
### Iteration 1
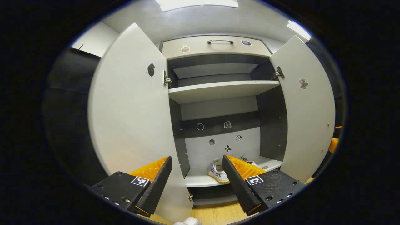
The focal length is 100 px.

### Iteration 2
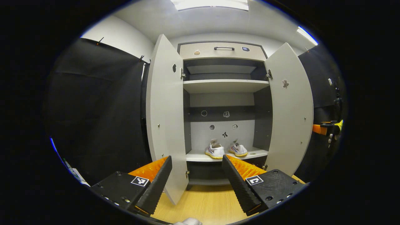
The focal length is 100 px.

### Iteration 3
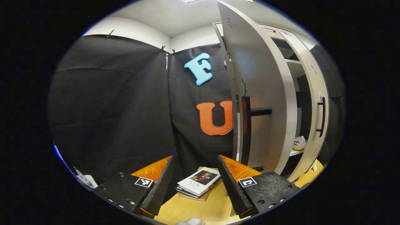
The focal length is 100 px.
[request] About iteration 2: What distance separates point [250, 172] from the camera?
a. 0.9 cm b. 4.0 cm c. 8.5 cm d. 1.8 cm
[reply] c
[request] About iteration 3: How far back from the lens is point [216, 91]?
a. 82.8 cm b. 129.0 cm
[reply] a
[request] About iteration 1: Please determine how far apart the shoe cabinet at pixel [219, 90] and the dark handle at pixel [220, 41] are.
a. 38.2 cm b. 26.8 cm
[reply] b
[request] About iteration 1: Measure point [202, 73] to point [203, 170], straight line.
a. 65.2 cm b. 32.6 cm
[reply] a
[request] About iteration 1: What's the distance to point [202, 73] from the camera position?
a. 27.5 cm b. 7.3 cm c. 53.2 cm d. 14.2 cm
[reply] c
